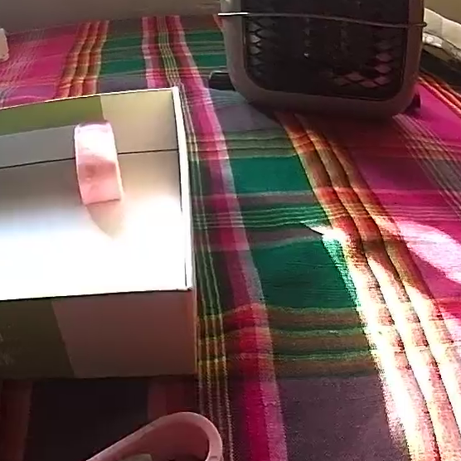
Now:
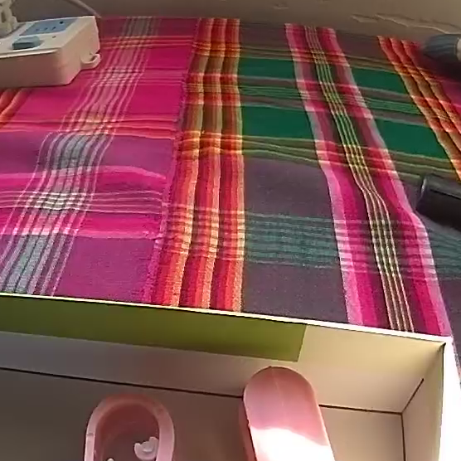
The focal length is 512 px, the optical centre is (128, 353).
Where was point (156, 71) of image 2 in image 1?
[46, 56]
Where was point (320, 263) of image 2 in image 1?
hidden
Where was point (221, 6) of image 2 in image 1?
[98, 13]
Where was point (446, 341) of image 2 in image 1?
[173, 89]
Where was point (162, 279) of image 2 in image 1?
hidden
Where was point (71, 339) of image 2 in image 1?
out of view
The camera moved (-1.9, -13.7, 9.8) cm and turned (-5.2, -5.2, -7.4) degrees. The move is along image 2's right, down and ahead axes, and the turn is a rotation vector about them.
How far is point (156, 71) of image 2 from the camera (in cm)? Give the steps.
Match in image 1: (46, 56)
Lens distortion: too large to triangulate
Estimated depth ≈ 29.0 cm
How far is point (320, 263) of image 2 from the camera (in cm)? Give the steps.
Match in image 1: hidden, so can't triangulate
Estimated depth ≈ 17.6 cm
